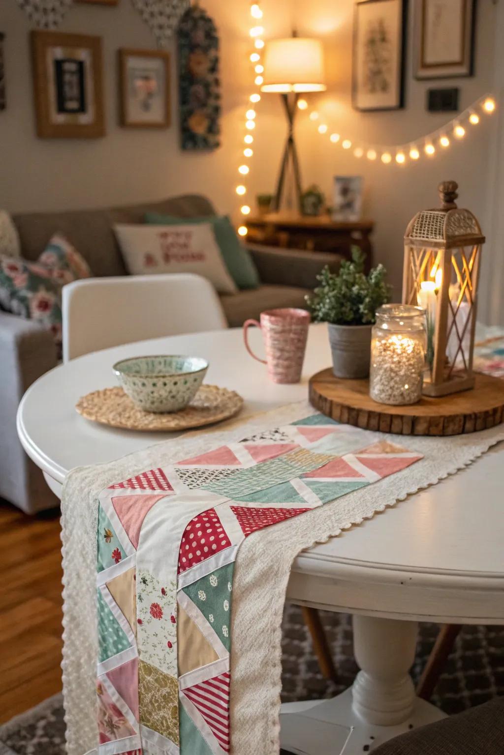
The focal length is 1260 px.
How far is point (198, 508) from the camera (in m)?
1.88
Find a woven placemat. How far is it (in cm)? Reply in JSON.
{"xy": [151, 421], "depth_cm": 210.9}
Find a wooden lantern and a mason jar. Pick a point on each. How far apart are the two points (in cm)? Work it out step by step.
Wooden lantern: pixel (445, 288), depth ≈ 208.7 cm
Mason jar: pixel (397, 354), depth ≈ 208.0 cm
Offset in the image plane ≈ 13.5 cm
Depth offset = 208.7 - 208.0 = 0.7 cm
Total distance = sqrt(offset in the image plane^2 + depth offset^2) = sqrt(13.5^2 + 0.7^2) = 13.5 cm
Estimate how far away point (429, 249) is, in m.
2.10
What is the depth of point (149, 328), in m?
2.83
